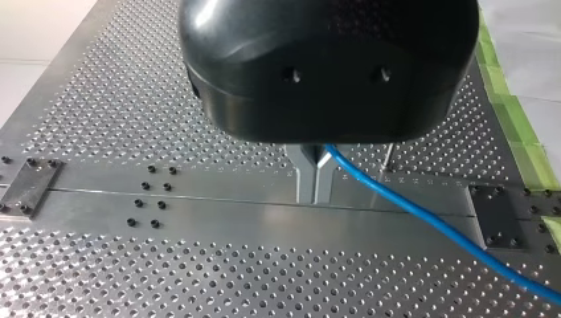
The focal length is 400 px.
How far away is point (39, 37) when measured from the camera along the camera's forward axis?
1.534 m

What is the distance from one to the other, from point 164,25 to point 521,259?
29.71 inches

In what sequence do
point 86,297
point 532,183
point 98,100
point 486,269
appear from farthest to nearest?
point 98,100
point 532,183
point 486,269
point 86,297

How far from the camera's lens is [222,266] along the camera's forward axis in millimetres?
480

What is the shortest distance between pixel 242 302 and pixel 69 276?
205 millimetres

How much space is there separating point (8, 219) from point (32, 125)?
0.180m

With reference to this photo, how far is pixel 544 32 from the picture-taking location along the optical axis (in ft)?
2.847

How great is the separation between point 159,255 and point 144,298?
5.5cm

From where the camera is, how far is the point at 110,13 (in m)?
0.855

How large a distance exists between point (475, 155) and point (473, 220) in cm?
12.3

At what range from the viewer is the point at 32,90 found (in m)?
0.683

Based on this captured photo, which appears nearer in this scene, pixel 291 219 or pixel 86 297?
pixel 86 297

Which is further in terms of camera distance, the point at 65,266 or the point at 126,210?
the point at 126,210

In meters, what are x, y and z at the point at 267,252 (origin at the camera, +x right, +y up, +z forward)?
(-0.021, -0.099, 0.494)

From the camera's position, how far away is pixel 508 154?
611 mm

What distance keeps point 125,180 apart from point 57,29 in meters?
1.305

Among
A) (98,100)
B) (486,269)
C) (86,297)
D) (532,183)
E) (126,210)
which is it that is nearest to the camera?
(86,297)

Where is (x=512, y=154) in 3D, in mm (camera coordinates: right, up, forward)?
(345, 26, 611)

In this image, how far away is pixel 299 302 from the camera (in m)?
0.454

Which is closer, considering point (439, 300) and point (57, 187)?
point (439, 300)

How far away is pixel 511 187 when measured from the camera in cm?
57.0

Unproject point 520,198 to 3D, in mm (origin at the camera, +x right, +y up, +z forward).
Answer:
(326, -37, 558)

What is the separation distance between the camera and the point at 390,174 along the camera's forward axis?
58.1cm
